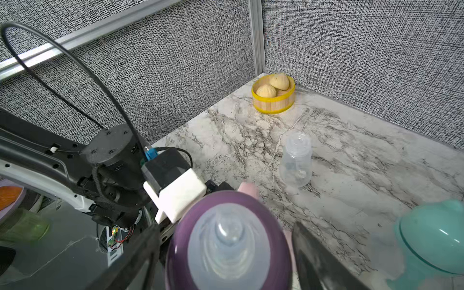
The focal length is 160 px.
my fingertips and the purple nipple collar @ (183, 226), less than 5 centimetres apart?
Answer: yes
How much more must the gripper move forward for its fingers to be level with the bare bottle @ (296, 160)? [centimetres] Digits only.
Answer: 23.5
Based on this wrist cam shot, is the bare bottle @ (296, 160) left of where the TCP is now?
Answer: no
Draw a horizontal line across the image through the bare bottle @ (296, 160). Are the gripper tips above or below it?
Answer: below
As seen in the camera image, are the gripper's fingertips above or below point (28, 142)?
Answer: below
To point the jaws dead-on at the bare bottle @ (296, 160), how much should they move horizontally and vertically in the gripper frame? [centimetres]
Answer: right: 15.1; down: 10.5
